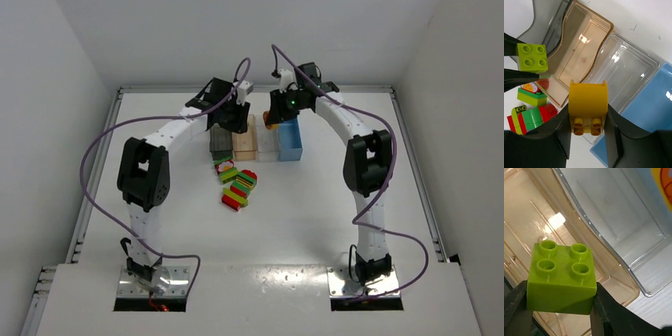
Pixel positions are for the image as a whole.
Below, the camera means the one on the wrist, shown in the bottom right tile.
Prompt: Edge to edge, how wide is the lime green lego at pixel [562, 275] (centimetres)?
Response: Around 3.1 centimetres across.

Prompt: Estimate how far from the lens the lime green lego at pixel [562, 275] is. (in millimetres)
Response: I'd estimate 118 millimetres.

